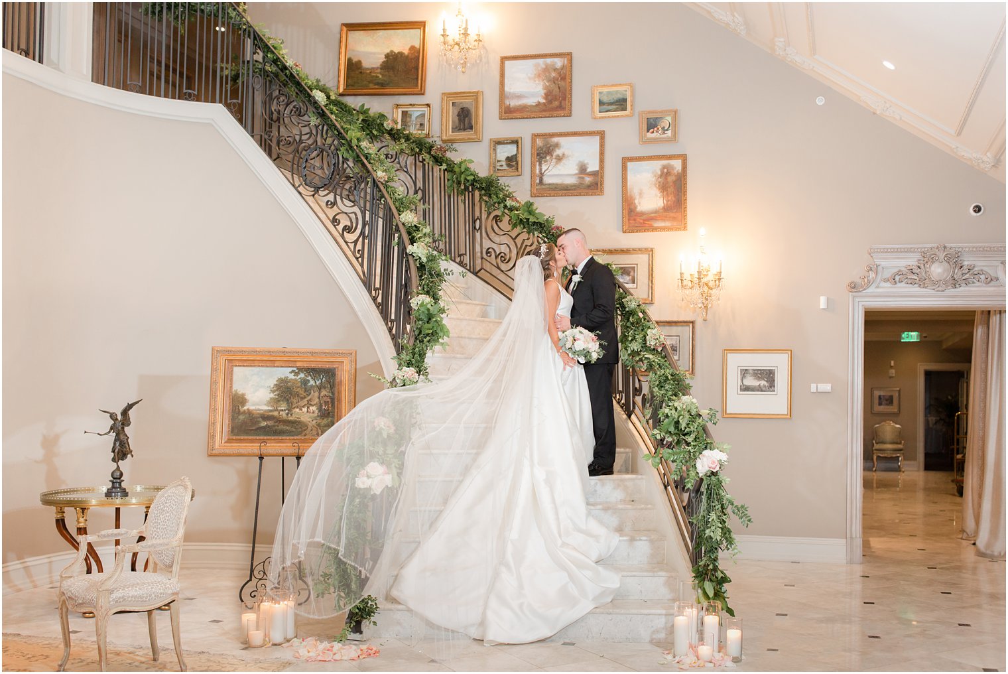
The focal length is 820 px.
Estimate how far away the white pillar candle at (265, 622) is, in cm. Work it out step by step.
Edge pixels: (265, 600), (264, 644)
Actual span ~ 26.5 cm
Apparent span = sqrt((265 - 264)**2 + (644 - 600)**2) = 44 px
Distance from the camera = focal length * actual span / apparent span = 820 * 26.5 / 44 = 493.9 cm
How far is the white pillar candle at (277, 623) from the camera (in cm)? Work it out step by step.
Edge pixels: (278, 602), (277, 645)
Actual span ~ 25.8 cm
Apparent span = sqrt((278 - 277)**2 + (645 - 602)**2) = 43 px
Distance from the camera = focal length * actual span / apparent span = 820 * 25.8 / 43 = 492.0 cm
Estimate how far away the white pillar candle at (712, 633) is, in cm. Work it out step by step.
Edge pixels: (714, 614), (714, 652)
Actual span ~ 21.9 cm
Apparent span = 652 - 614 = 38 px
Distance from the camera = focal length * actual span / apparent span = 820 * 21.9 / 38 = 472.6 cm
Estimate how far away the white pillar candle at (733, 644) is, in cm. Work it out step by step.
Edge pixels: (734, 628), (734, 661)
Actual span ~ 19.2 cm
Apparent span = 661 - 628 = 33 px
Distance from the camera = focal length * actual span / apparent span = 820 * 19.2 / 33 = 477.1 cm
